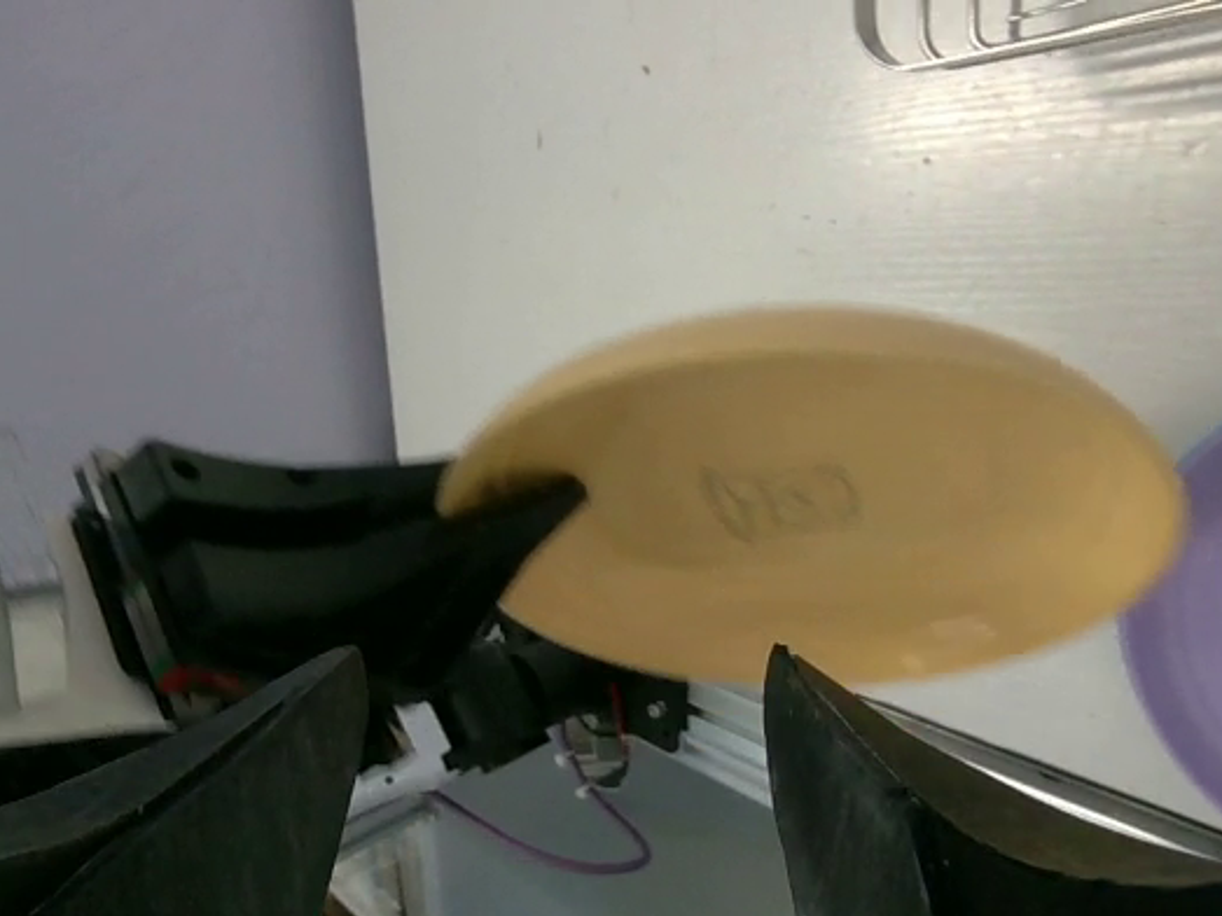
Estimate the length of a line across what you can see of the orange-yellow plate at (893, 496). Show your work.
True size ≈ 18.5 cm
Opposite edges: (440, 495), (1181, 495)
Size in the image = 1181 - 440 = 741 px
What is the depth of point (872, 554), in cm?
29.1
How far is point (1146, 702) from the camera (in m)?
0.381
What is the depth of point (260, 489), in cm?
23.7
